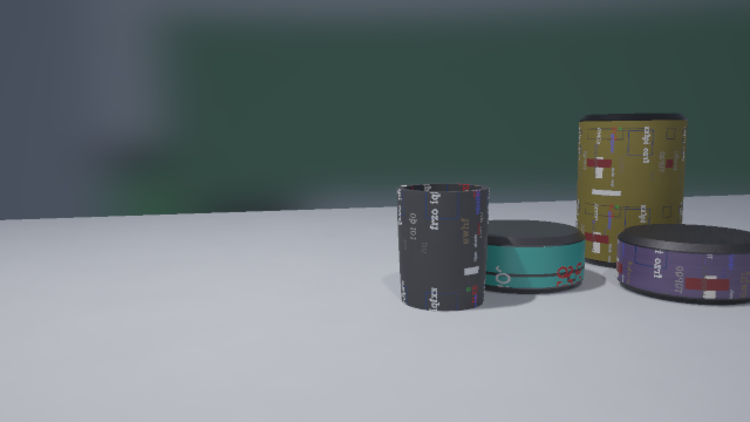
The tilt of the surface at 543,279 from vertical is 0°.
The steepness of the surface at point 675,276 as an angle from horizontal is 90°.
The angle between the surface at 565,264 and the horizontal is 90°.
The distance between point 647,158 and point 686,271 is 10.4 cm.
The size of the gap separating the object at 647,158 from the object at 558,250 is 3.1 cm.
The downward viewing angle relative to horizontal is 8°.
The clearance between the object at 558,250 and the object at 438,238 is 0.5 cm.
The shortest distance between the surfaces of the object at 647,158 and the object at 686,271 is 0.5 cm.
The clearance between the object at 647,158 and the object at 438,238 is 12.0 cm.
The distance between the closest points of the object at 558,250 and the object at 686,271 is 2.0 cm.
